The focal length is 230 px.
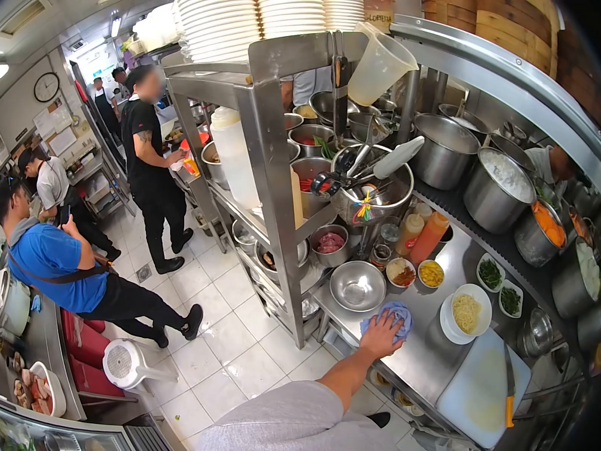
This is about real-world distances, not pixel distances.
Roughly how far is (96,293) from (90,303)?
6.3 cm

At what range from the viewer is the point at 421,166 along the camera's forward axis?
0.428 metres

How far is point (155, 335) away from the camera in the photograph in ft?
4.256

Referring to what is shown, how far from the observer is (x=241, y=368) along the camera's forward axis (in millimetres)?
1284

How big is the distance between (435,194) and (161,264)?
6.343 ft

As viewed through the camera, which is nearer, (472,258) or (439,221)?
(439,221)

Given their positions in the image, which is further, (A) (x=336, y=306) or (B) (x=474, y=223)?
(A) (x=336, y=306)

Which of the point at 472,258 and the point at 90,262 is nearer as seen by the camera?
the point at 90,262

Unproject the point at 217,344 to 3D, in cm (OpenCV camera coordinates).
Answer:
(-55.8, 83.4, 139.1)

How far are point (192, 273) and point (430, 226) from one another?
5.595 feet

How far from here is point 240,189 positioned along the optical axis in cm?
49.7

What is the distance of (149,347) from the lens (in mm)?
1243

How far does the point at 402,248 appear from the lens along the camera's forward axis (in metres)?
0.802

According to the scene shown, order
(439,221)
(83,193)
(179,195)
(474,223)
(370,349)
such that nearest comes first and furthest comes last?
(474,223), (370,349), (439,221), (179,195), (83,193)

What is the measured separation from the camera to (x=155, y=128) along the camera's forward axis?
41.98 inches

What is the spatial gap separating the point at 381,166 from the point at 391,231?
1.655ft

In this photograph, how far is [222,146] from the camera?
0.414 meters

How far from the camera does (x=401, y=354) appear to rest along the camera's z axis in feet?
1.943

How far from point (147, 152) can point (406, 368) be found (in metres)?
1.484

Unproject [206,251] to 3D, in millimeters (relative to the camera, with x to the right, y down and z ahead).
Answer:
(-788, 224, 1847)

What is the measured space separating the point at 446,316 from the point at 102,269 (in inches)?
57.68

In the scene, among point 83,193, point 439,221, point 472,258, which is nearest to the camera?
point 439,221

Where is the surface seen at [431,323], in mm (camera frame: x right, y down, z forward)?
(452, 325, 646)
